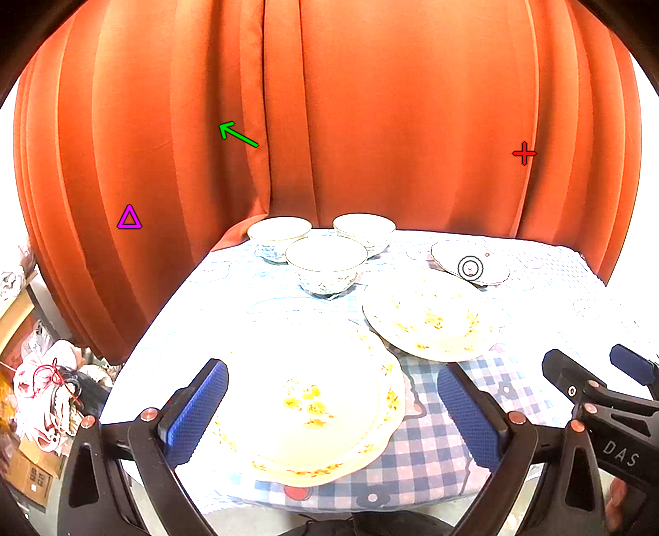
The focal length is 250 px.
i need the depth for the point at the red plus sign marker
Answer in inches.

19.0 in

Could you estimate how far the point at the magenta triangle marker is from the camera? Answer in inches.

21.1 in

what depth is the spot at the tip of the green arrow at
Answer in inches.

21.4 in

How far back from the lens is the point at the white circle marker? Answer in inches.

19.1 in

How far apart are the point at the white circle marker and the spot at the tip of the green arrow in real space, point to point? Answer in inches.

27.1 in

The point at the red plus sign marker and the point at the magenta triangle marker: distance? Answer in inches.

42.9 in

